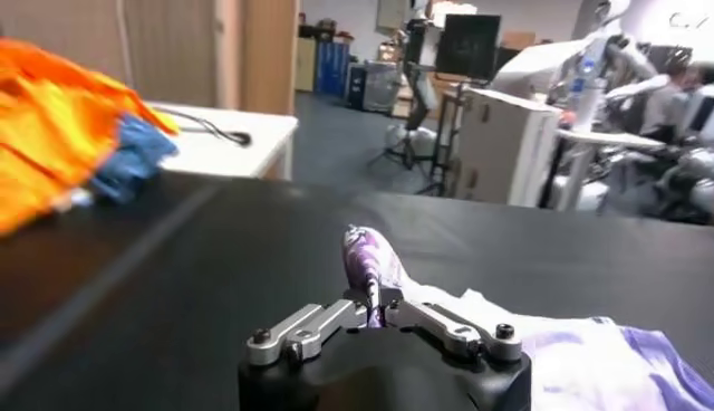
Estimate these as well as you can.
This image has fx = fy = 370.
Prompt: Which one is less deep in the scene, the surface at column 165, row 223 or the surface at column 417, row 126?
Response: the surface at column 165, row 223

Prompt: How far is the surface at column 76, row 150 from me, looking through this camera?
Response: 45.9 cm

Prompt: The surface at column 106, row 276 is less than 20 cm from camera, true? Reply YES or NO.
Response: NO

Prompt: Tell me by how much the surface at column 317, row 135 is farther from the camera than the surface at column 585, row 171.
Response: 276.0 cm

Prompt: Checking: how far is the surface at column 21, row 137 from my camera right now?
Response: 43.2 cm

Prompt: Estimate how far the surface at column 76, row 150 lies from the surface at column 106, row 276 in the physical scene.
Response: 21.8 cm

